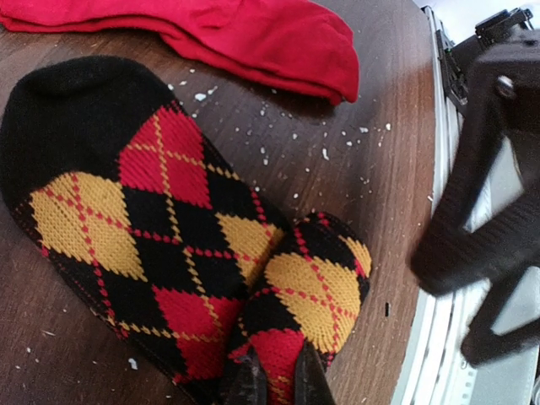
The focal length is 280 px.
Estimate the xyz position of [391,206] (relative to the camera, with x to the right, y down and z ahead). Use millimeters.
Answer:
(77, -3, 181)

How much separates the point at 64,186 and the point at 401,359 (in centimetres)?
20.2

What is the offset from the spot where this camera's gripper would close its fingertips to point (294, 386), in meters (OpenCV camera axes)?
(0.003, -0.005, -0.027)

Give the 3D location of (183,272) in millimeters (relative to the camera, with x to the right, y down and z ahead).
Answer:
(-33, 22, 94)

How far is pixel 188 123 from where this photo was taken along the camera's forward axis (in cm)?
10.4

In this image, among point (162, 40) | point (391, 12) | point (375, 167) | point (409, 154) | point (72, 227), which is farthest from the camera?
point (391, 12)

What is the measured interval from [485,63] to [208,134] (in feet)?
0.383

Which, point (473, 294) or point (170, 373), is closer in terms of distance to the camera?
point (170, 373)

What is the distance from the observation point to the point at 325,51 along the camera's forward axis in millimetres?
155

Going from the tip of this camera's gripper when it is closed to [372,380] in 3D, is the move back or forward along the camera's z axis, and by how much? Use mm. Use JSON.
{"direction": "forward", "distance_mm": 49}

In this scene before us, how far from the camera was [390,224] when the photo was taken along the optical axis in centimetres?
17.6

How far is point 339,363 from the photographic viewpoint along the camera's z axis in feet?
0.438

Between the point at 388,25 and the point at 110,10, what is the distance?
29.5cm

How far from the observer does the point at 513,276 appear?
91mm

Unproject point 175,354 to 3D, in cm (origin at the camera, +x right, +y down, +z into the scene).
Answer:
(-3.4, 4.9, 8.3)

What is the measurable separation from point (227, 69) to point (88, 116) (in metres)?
0.079

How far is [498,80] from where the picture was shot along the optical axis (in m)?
0.063

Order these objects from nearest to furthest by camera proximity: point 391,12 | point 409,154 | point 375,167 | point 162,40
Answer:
point 162,40 → point 375,167 → point 409,154 → point 391,12

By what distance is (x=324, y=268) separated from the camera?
97mm

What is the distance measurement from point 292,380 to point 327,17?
0.209m

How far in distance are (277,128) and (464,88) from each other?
0.343 meters

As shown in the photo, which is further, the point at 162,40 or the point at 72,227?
the point at 162,40

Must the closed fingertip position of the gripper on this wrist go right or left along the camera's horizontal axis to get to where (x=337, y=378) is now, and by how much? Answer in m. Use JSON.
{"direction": "right", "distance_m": 0.031}

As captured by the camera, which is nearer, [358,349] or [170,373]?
[170,373]

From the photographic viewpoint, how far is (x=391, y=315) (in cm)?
16.0

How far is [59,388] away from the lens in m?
0.070

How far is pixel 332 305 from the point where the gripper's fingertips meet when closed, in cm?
2.6
